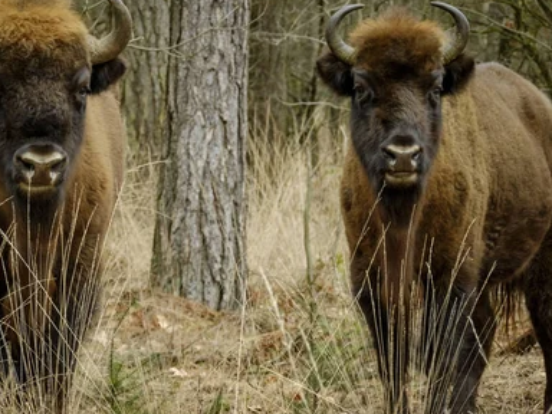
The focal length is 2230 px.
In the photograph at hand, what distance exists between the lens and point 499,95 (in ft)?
46.7

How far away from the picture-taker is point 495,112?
1359 centimetres

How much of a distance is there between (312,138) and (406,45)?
63.8 ft

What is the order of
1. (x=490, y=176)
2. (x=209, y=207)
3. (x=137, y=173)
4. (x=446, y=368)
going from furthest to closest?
(x=137, y=173) → (x=209, y=207) → (x=490, y=176) → (x=446, y=368)

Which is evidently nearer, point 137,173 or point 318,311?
point 318,311

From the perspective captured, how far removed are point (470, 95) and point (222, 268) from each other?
13.3 feet

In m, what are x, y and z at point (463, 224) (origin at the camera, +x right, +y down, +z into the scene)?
(0.98, 0.09, 11.72)

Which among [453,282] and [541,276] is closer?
[453,282]

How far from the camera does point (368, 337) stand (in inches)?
491

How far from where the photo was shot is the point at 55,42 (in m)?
10.7

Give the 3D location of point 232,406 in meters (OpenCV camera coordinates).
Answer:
(-0.23, 1.05, 11.80)

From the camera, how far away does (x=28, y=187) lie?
10101 mm

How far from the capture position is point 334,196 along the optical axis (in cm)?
2293

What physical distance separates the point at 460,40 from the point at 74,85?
223 cm

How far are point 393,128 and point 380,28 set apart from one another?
925mm

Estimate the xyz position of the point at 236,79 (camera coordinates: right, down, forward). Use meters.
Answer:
(-0.29, -0.94, 16.44)

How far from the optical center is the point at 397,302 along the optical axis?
11381 millimetres

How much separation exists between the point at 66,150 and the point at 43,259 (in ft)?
2.64

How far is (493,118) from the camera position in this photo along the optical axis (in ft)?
44.1

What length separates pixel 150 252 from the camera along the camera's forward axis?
1973 cm

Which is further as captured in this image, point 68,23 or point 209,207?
point 209,207

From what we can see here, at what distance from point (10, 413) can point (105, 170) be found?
8.57 feet

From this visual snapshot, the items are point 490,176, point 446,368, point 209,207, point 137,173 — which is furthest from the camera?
point 137,173
